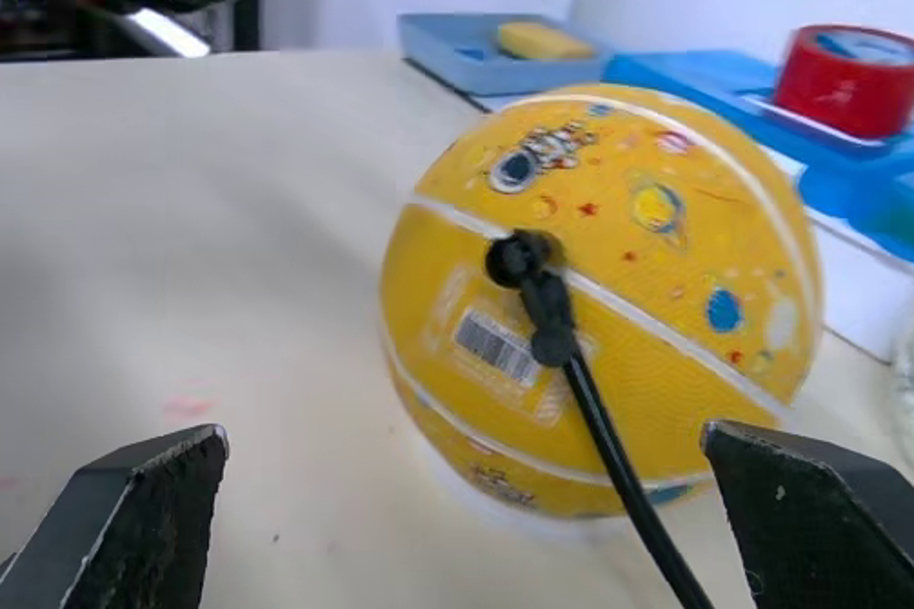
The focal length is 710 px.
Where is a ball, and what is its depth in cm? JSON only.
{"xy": [676, 220], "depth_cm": 22.3}
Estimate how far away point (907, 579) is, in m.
0.063
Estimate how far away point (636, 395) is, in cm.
22.6
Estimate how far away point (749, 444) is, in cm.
9.1
